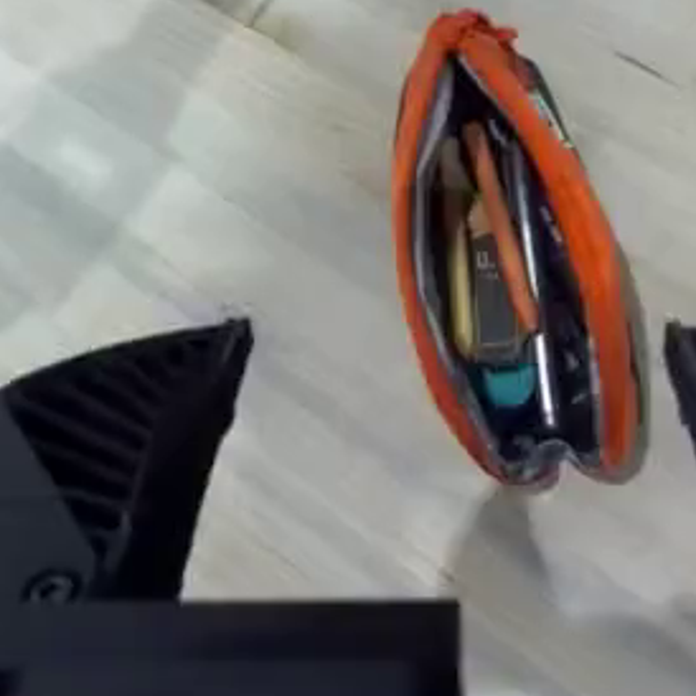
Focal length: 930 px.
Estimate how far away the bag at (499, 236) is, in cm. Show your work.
Actual size ≈ 20.8 cm
Edge pixels: (435, 21), (566, 459)
Size in the image = √((566 − 435)² + (459 − 21)²) = 457 px
Distance from the camera = focal length × actual size / size in the image = 930 × 20.8 / 457 = 42.3 cm
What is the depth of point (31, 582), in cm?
11.0
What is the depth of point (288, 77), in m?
0.534
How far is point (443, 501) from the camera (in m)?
0.452
